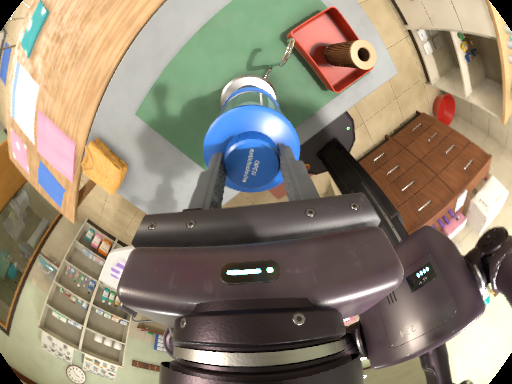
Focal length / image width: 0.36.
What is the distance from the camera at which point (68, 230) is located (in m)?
1.560

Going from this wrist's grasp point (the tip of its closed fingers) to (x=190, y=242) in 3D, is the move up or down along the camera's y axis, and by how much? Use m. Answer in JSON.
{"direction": "down", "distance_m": 0.050}

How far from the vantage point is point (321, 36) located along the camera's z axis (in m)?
0.284

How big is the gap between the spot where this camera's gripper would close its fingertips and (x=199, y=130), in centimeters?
32.7

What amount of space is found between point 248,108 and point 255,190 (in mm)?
85

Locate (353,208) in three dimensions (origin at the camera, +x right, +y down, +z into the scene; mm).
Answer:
(42, 7, 70)

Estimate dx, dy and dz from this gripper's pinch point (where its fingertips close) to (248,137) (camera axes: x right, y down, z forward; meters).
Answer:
(-0.002, -0.012, -0.024)

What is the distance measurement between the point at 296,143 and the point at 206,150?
0.270 ft

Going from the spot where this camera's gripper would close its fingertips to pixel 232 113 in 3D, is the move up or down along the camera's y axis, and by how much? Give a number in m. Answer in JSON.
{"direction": "up", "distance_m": 0.035}

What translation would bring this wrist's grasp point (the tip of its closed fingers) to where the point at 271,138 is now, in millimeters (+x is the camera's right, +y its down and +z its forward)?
(17, -17, -6)

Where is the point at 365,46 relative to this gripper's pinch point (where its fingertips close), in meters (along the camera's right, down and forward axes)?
(0.194, -0.223, 0.042)

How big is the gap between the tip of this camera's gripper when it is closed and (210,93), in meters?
0.308

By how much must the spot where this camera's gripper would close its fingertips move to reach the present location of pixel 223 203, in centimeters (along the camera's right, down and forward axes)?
(-10.4, 6.8, 43.5)

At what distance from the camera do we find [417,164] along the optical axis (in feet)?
2.921

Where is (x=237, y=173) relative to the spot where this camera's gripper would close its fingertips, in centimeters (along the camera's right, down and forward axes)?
(-1.2, 1.4, -0.9)

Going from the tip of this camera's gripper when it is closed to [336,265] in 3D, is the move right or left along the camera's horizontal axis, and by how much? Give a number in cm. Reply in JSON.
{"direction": "right", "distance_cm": 3.0}

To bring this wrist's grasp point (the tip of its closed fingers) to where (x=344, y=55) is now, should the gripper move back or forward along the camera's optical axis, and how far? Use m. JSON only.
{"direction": "forward", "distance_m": 0.077}

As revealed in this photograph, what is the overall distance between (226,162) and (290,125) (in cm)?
6.4

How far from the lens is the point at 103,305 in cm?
145.6

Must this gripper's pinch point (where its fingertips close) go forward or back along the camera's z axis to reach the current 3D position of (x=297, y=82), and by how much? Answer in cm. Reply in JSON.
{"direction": "forward", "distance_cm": 20.2}
